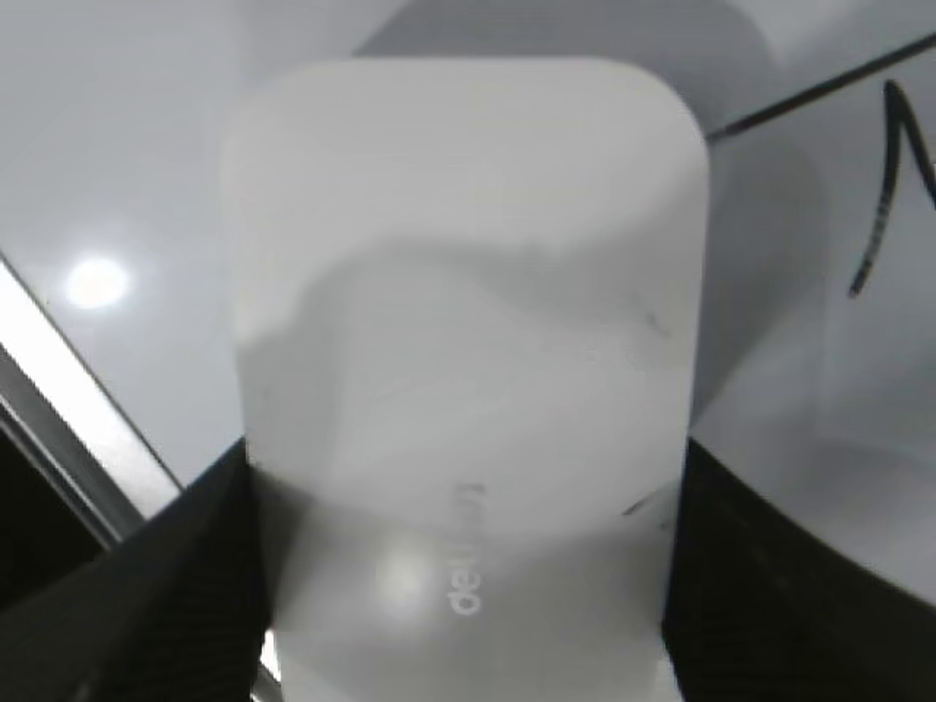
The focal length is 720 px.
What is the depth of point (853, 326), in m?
0.131
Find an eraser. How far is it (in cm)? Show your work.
Location: (470, 322)
Edge pixels: (240, 380), (692, 380)
Size in pixels = 692 - 240 = 452 px
Actual size ≈ 5.9 cm
Depth = focal length × actual size / size in pixels = 720 × 5.9 / 452 = 9.4 cm
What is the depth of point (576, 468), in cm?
9.5
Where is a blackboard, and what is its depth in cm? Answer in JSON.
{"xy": [130, 160], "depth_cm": 12.5}
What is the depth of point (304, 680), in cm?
10.8
